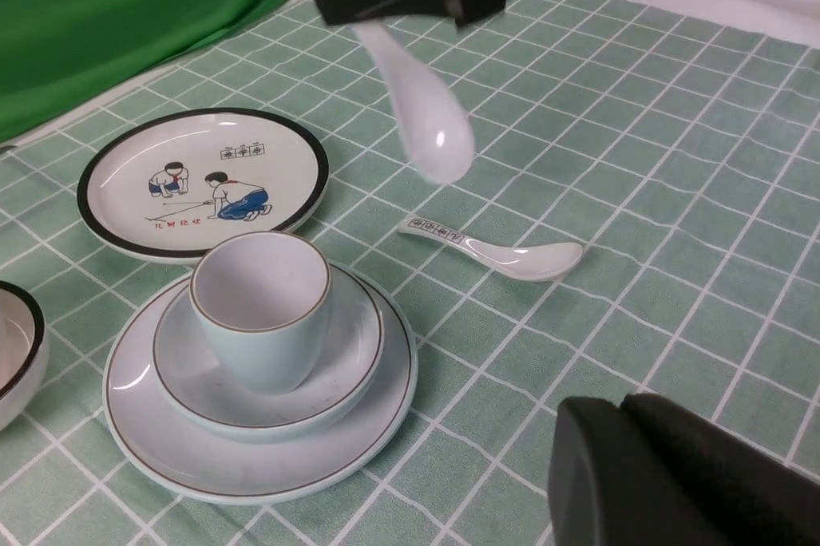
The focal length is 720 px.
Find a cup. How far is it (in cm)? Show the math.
Pixel: (261, 275)
Opposite edges: (260, 231), (260, 393)
Apparent size = 393 - 231 = 162 px
Real size ≈ 8.8 cm
Distance from the camera = focal length * real size / apparent size = 720 * 8.8 / 162 = 39.1 cm
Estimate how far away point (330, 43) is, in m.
0.744
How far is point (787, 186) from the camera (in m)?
0.546
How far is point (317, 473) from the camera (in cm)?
37.2
